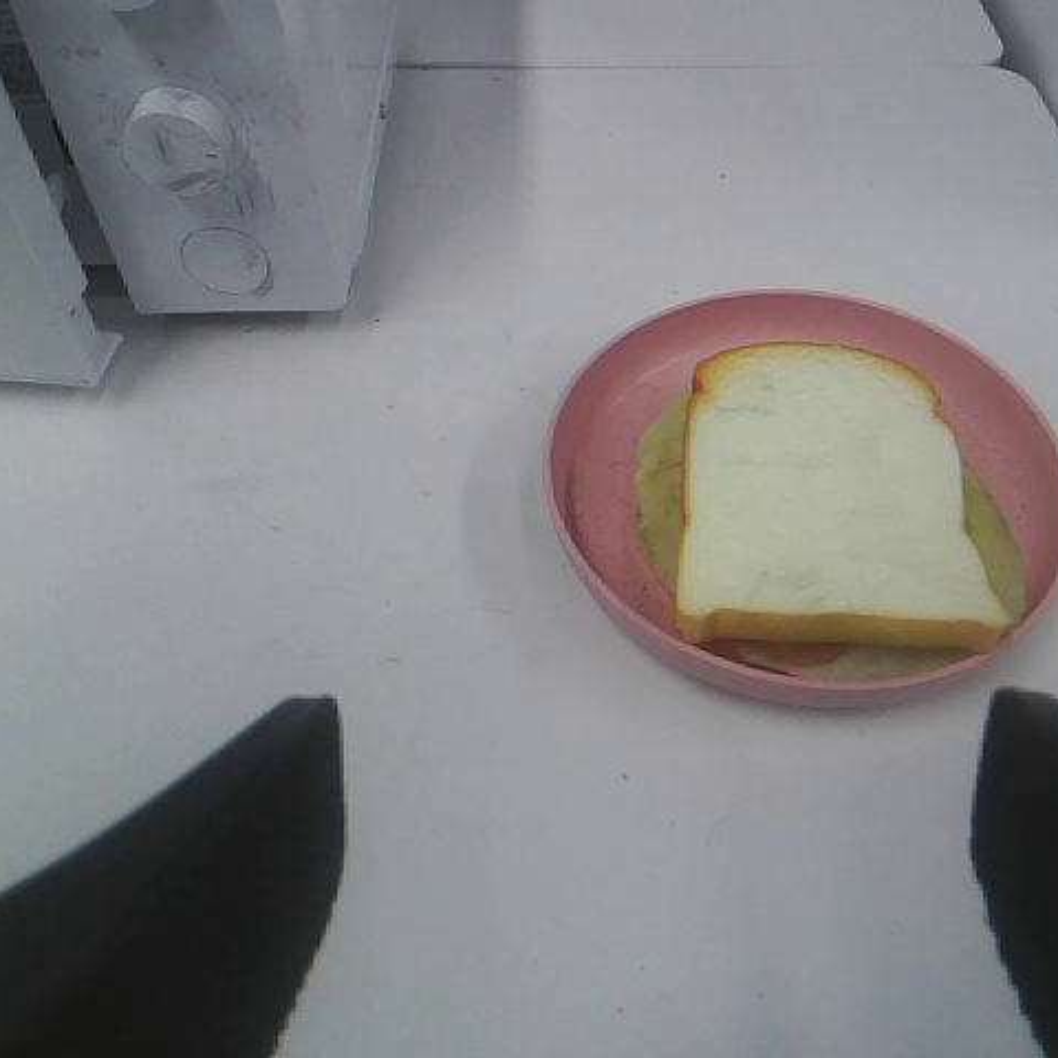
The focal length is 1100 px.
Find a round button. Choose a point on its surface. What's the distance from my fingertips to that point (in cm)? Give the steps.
Where the fingertips would meet: pixel (663, 773), depth ≈ 12.0 cm
Round button: pixel (223, 258), depth ≈ 47.8 cm
Forward = object depth − fingertip depth = 47.8 − 12.0 = 35.8 cm
Right of the fingertips ≈ -18.9 cm
Down from the fingertips ≈ -12.9 cm
Distance = √(forward² + right² + down²) = √(35.8² + (-18.9)² + (-12.9)²) = 42.5 cm
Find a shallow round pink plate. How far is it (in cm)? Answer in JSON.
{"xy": [629, 384], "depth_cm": 48.5}
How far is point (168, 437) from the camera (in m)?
0.474
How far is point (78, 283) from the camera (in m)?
0.469
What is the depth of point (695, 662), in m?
0.379
